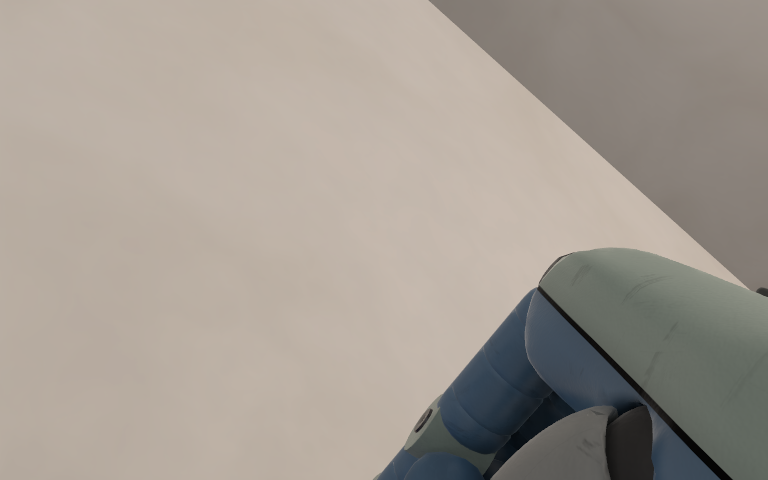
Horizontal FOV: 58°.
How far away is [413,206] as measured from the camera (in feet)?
2.019

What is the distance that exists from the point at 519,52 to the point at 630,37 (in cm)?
26.5

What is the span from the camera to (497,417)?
122mm

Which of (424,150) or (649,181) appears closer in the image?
(424,150)

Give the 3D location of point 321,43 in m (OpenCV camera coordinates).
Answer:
(-0.062, -0.195, 0.693)

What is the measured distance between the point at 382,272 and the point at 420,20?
1.551 ft

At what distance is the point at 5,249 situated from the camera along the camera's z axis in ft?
1.168

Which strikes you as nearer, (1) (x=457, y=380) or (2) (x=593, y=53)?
(1) (x=457, y=380)

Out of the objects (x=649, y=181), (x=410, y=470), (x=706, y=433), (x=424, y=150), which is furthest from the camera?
(x=649, y=181)

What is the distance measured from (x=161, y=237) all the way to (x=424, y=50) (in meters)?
0.509

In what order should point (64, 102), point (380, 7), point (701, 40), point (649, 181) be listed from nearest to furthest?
point (64, 102) < point (380, 7) < point (701, 40) < point (649, 181)

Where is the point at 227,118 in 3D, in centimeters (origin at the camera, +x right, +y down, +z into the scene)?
(-11.9, -9.2, 53.0)

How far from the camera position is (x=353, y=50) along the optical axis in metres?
0.726

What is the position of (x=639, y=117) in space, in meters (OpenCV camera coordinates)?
(0.647, -0.310, 1.764)

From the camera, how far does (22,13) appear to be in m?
0.465

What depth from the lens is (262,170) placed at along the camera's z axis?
0.518 metres

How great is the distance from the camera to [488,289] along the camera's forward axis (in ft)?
1.996

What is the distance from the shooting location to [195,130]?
500 millimetres

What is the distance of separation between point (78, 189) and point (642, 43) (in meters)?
1.558

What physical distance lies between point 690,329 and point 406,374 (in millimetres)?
413

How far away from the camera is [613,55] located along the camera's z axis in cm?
170.3

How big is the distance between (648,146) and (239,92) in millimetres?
1477

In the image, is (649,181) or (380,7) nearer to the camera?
(380,7)
